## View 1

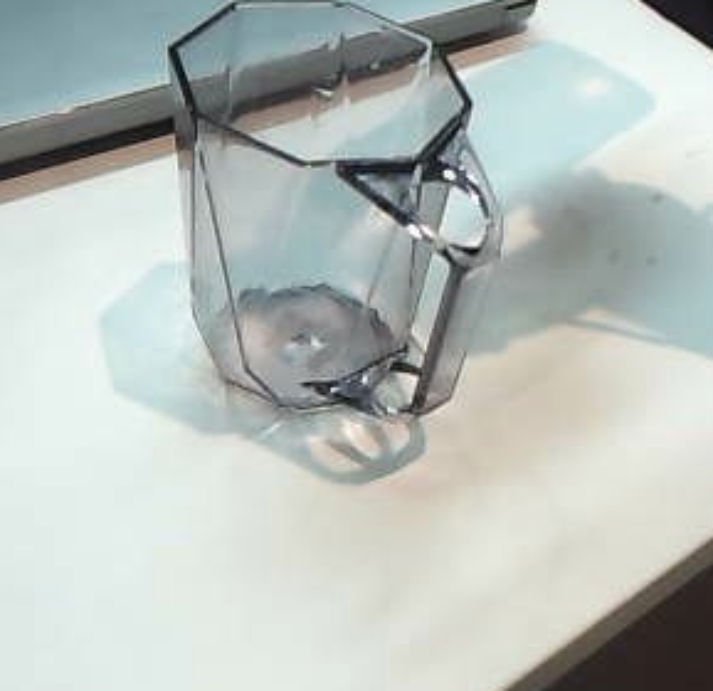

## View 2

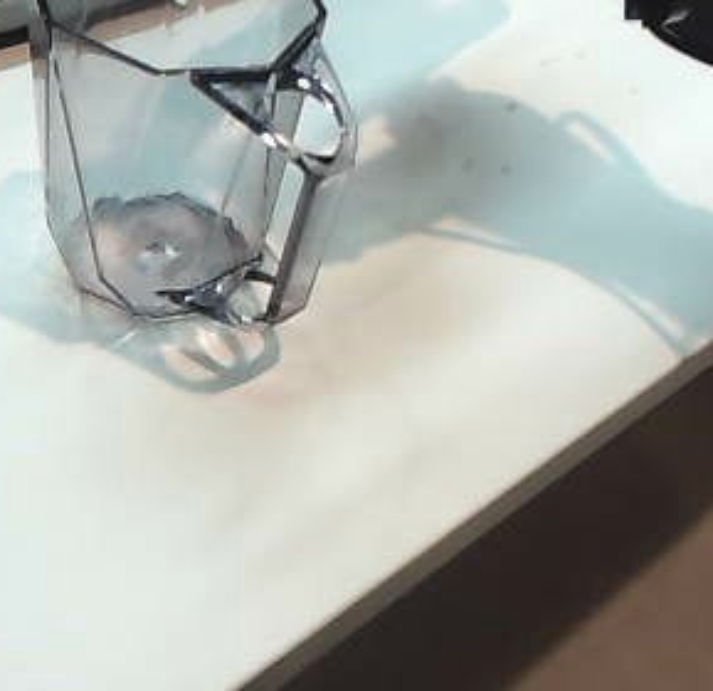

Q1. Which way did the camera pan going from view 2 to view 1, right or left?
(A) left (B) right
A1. A

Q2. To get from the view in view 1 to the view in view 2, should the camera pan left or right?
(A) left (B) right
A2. B

